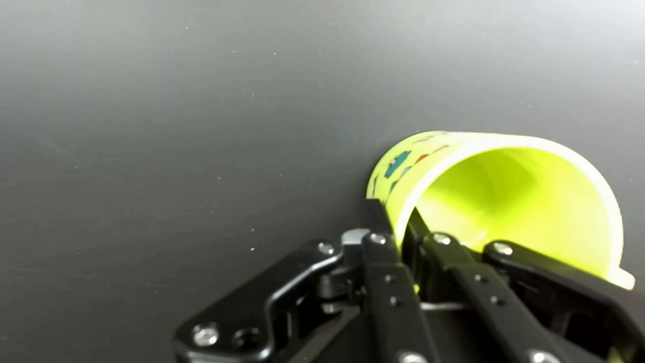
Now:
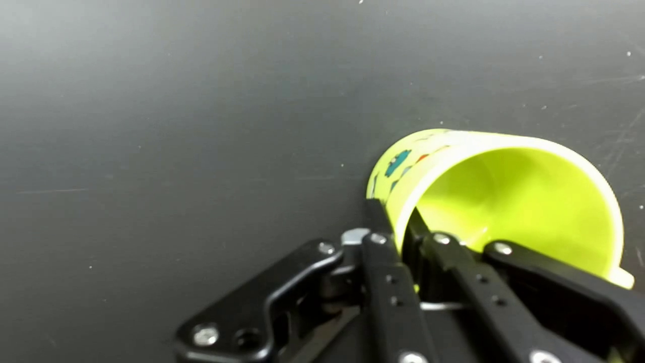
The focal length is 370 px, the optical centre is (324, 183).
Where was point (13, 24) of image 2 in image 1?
out of view
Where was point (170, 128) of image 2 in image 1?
[64, 310]
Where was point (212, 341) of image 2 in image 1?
on the gripper
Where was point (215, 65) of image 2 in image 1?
[116, 269]
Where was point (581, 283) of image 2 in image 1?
on the gripper
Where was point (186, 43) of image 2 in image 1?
[94, 246]
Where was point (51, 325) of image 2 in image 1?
out of view
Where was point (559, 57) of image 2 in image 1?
hidden
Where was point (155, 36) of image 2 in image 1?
[67, 235]
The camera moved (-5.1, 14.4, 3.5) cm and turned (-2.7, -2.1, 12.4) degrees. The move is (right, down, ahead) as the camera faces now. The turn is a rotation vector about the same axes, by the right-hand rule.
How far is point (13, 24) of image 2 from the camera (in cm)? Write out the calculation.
Same point in image 1: out of view, so can't triangulate
Depth ≈ 21.8 cm
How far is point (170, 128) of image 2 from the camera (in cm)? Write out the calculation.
Same point in image 1: (64, 310)
Lens distortion: small
Corrected for the turn = (64, 310) rotated by (2.7, 2.1, -12.4) degrees = (118, 337)
Disparity in y = 337 − 128 = 209 px
Pixels from centre = 337 − 183 = 154 px
Depth = (focal length × move down − pixels from centre × move ahead) / disparity = (370 × 14.4 − 154 × 3.5) / 209 = (5328 − 539) / 209 = 4789 / 209 = 22.9 cm
